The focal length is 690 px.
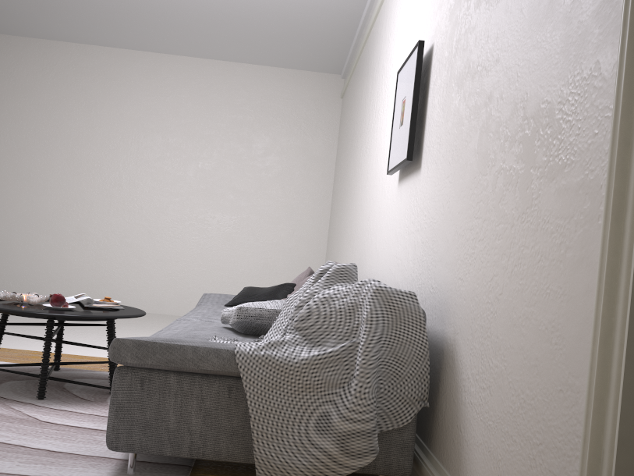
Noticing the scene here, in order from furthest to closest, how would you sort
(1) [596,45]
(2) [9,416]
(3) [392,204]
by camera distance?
(3) [392,204], (2) [9,416], (1) [596,45]

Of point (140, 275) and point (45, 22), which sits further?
point (140, 275)

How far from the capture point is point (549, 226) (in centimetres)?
164

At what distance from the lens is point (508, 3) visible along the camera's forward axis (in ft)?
7.10

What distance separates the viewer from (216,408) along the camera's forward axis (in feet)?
7.80

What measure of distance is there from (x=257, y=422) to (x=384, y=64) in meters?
3.31

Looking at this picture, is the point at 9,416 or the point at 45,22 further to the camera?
the point at 45,22

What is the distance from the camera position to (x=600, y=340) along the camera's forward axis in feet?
4.19

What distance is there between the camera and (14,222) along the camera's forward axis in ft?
27.6

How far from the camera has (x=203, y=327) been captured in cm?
328

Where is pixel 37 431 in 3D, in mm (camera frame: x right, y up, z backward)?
(-1149, -793, -2822)

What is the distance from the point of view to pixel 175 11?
7.02 meters

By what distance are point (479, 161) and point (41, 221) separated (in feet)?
23.9

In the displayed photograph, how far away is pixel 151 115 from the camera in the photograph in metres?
8.57

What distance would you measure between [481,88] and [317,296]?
929 millimetres

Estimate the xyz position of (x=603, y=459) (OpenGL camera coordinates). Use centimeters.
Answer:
(52, -40, -125)

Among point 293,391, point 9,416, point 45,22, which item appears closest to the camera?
point 293,391

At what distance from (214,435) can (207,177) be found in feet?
21.2

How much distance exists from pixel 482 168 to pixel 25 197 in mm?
7439

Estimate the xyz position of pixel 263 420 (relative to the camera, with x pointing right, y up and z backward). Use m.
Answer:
(-0.18, -0.61, -2.31)

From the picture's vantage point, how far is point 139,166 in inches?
336

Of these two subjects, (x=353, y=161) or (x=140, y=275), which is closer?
(x=353, y=161)

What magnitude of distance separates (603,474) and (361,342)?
1.15 metres
